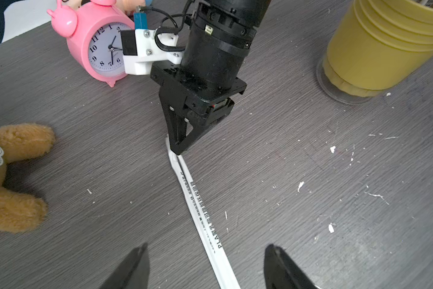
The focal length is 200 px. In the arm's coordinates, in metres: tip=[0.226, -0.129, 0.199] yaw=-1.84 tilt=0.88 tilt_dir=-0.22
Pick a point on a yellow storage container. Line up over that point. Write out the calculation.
Yellow storage container: at (388, 36)
Going straight down, the gripper lands at: (212, 245)
Gap right in the picture ≈ 0.200 m
Gap up in the picture ≈ 0.196 m
Picture right, in the arm's axes = (cos(yaw), sin(yaw)) = (cos(-1.84), sin(-1.84)) = (-0.266, -0.964)
Picture up, in the arm's axes = (-sin(yaw), cos(yaw)) = (0.964, -0.266)
Move = gap right × picture right + gap up × picture up = 0.200 × (-0.266, -0.964) + 0.196 × (0.964, -0.266) = (0.136, -0.245) m
Goal = tip + move = (0.226, -0.129) + (0.136, -0.245) = (0.362, -0.374) m
Length of the move = √(0.136² + (-0.245)²) = 0.280 m
Lined up before moving (within 0.02 m)? 0.280 ≥ 0.02, so no
